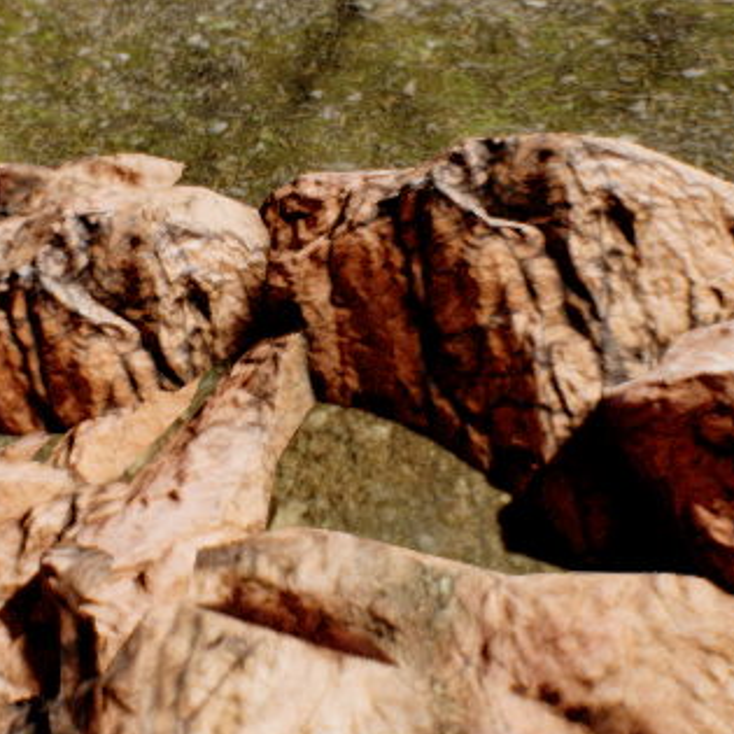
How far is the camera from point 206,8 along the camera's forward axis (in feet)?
184

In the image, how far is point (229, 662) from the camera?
19.6m

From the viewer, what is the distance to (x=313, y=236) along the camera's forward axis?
3091cm

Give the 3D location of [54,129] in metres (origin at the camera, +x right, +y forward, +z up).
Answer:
(-21.52, 46.98, 16.32)

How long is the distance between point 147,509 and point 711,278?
797 inches

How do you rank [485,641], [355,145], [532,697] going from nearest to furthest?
[532,697] < [485,641] < [355,145]

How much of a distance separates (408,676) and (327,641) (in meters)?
2.14

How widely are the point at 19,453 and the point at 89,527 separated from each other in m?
6.42

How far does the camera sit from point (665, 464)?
72.7ft

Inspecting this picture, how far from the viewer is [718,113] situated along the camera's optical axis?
38044 millimetres

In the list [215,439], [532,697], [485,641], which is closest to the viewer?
[532,697]

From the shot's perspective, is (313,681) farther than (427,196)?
No

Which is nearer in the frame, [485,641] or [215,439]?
[485,641]

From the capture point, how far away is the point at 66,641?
66.1 feet

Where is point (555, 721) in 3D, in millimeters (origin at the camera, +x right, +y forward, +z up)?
(3977, 19019, -7738)

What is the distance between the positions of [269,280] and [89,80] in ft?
105

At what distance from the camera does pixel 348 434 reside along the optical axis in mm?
26924

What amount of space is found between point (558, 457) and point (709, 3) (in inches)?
1462

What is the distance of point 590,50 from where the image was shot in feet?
151

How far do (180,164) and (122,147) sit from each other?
230 inches

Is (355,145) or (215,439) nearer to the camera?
(215,439)

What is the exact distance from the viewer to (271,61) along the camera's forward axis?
49.6 m

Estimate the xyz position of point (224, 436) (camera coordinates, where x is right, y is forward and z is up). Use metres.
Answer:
(-5.14, 26.37, -2.36)
